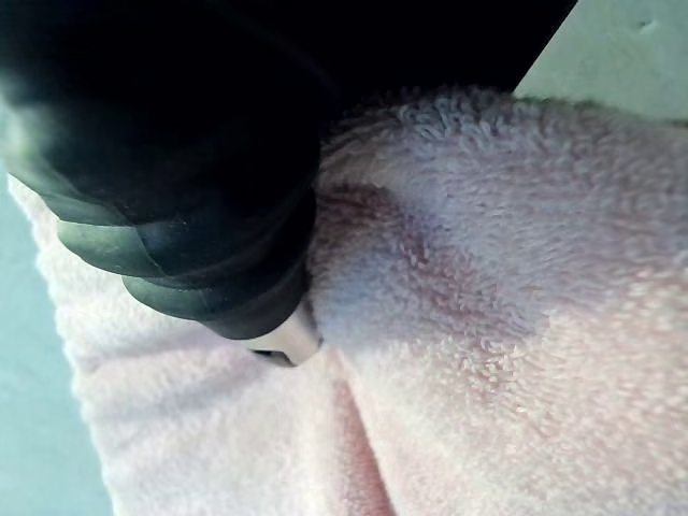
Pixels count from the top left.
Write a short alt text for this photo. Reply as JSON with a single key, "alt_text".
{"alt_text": "A black ribbed gripper with a metallic tip touching a fluffy pale pink towel"}
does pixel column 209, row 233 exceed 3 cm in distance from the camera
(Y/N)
Y
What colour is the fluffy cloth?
The fluffy cloth is pale pink.
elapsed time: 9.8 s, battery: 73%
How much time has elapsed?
The elapsed time is 9.8 seconds.
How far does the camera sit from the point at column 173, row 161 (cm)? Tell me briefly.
4.9 cm from the camera.
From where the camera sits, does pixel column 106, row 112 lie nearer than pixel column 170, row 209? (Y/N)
Y
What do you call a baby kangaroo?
A joey
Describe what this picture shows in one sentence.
A dark, ribbed gripper part with a shiny tip is pressed against a soft, folded pale pink towel lying on a pale greenish surface.
